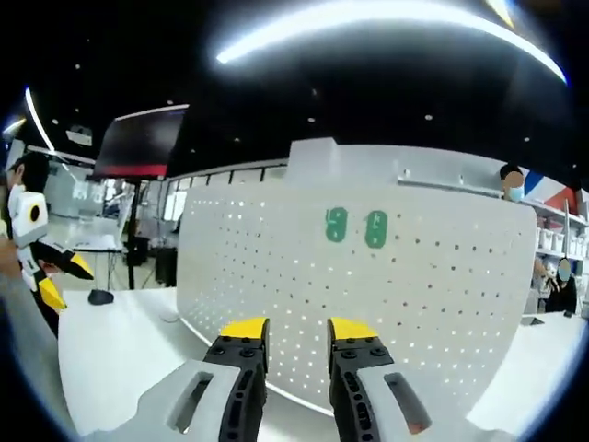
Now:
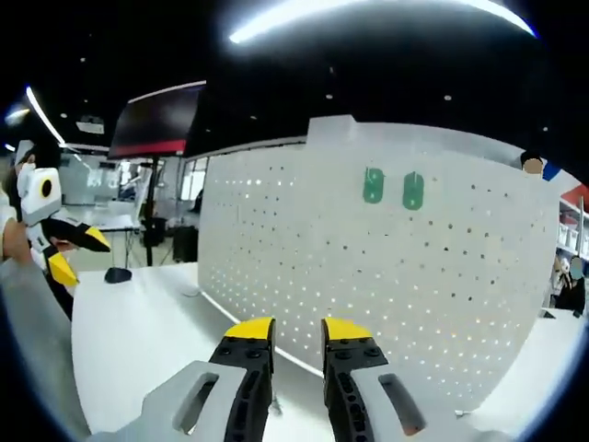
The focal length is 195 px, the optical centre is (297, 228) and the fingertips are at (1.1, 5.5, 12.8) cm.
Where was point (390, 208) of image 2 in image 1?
[354, 246]
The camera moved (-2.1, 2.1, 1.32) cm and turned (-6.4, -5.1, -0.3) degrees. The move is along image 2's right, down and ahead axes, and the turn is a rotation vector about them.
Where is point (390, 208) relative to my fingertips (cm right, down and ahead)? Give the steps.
In image 1: (354, 246)
Lens distortion: too large to triangulate
Depth ≈ 21.7 cm
Right of the camera ≈ 11.2 cm
Down from the camera ≈ -2.4 cm
Offset = (right, down, depth) − fingertips = (11.2, -2.4, 21.7) − (1.1, 5.5, 12.8) = (10.1, -7.9, 8.9) cm
Between the fingers? no
